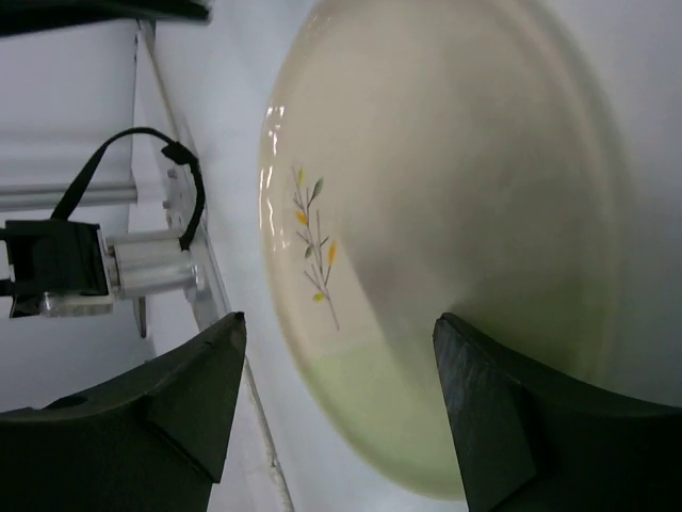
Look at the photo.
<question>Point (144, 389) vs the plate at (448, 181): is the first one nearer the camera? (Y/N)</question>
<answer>Y</answer>
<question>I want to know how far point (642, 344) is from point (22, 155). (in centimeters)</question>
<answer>86.5 cm</answer>
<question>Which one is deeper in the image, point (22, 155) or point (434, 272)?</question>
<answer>point (22, 155)</answer>
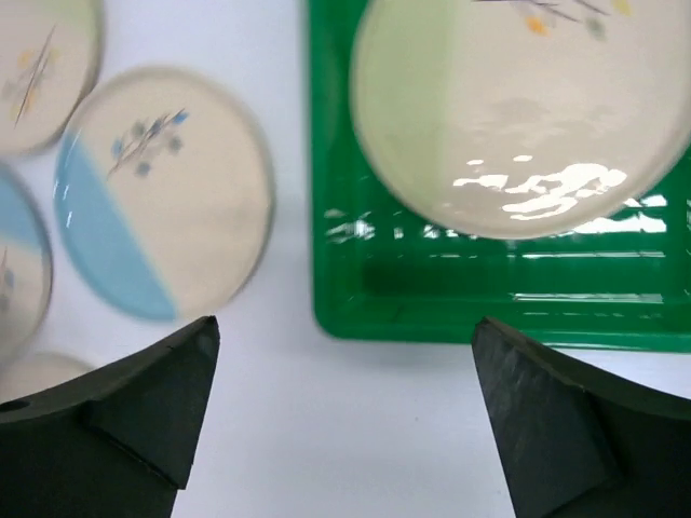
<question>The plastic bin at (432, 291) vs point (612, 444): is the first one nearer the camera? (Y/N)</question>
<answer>N</answer>
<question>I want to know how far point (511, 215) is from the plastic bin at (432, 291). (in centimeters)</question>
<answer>7.8 cm</answer>
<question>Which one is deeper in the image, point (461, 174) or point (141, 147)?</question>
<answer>point (141, 147)</answer>
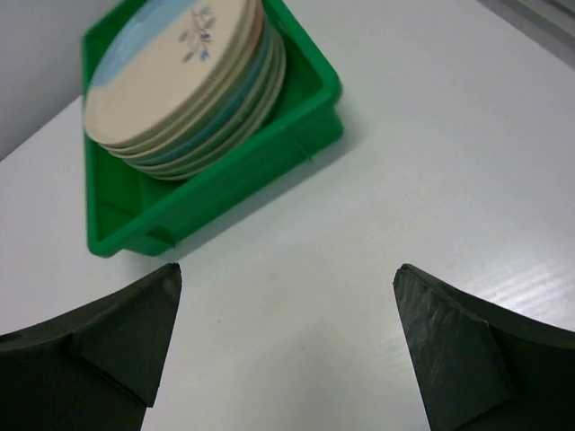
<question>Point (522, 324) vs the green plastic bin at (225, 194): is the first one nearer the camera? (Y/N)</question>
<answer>Y</answer>
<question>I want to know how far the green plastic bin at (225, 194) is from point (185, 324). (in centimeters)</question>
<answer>11.1 cm</answer>
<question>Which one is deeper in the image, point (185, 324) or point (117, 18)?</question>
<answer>point (117, 18)</answer>
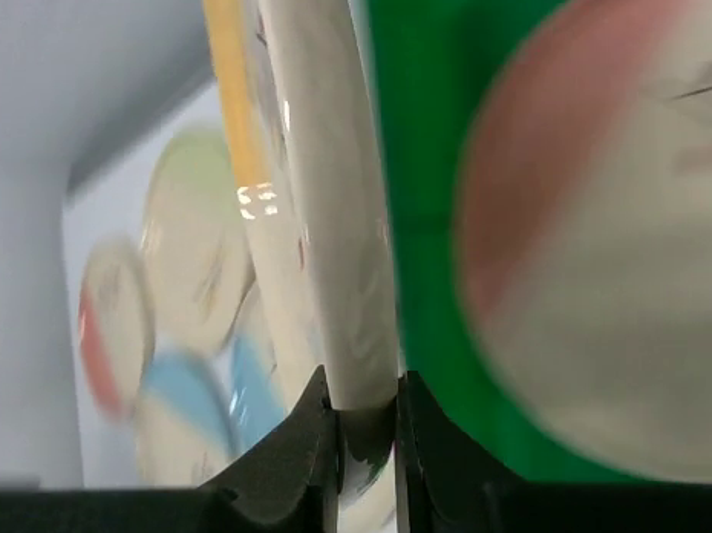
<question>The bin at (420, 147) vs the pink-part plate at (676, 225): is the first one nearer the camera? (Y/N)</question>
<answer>N</answer>
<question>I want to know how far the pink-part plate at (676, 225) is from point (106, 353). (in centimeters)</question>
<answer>68.8 cm</answer>
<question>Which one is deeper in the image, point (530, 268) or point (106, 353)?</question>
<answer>point (106, 353)</answer>
